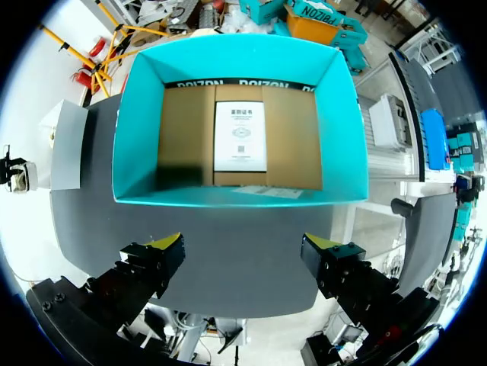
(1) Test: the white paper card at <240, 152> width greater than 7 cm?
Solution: yes
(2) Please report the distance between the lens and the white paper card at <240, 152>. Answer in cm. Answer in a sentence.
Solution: The range from the camera to the white paper card at <240, 152> is 34.5 cm.
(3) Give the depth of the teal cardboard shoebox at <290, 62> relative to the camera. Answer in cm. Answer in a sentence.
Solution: Measured from the camera, the teal cardboard shoebox at <290, 62> is 25.6 cm away.
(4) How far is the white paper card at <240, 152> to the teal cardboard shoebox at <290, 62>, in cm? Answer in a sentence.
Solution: Taking depth into account, the white paper card at <240, 152> and the teal cardboard shoebox at <290, 62> are 22.5 cm apart.
